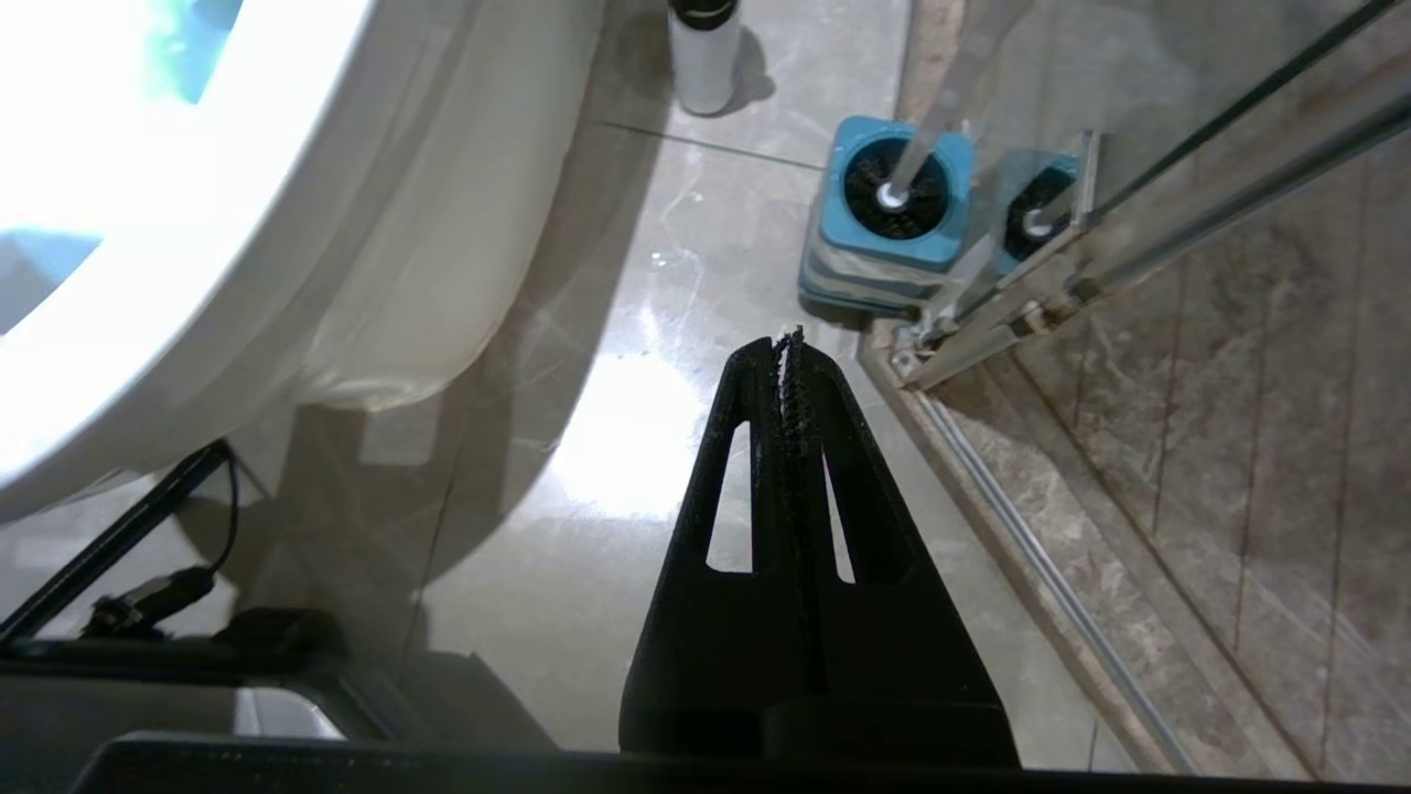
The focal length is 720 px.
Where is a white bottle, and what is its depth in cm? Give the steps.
Position in the image: (718, 34)
Edges: (672, 57), (736, 57)
Size in the image = 736 - 672 = 64 px
True size ≈ 5.5 cm
Depth = focal length * true size / size in the image = 720 * 5.5 / 64 = 61.9 cm
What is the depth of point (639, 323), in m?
0.67
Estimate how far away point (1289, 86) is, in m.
0.21
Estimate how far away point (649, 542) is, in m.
0.64
